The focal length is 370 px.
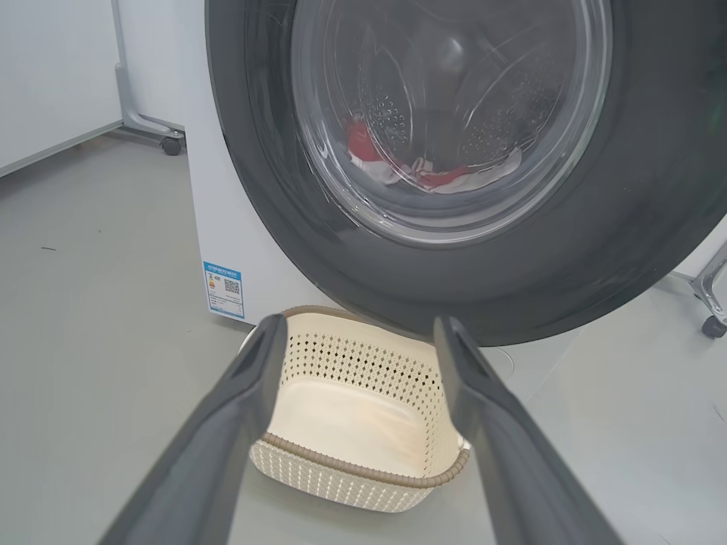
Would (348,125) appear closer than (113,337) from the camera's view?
Yes

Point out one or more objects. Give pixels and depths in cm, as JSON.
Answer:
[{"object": "washing machine", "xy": [215, 228], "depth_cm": 57.4}]

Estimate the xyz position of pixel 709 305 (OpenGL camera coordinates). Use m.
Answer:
(1.001, -0.094, -1.025)

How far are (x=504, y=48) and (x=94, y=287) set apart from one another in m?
0.811

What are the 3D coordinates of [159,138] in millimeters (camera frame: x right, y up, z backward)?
(-695, 454, -1277)

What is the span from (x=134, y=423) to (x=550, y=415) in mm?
705

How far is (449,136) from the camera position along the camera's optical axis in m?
0.494

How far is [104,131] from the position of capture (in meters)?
1.163

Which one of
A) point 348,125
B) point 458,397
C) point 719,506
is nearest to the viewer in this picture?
point 458,397

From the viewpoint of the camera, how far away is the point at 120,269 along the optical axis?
0.791m

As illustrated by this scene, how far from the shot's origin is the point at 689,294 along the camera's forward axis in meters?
1.183

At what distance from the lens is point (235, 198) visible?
1.757 feet

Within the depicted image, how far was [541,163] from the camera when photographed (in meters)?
0.397

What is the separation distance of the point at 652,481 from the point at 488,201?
58.1cm

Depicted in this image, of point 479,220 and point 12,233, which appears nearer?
point 479,220

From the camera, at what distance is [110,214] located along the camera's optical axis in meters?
0.947

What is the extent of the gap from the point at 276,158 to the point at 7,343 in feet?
1.854

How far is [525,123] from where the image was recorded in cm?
42.6
